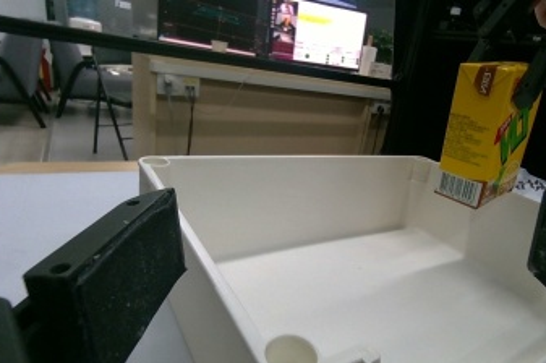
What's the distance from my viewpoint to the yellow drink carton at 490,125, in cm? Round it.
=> 26 cm
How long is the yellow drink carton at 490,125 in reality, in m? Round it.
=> 0.11 m
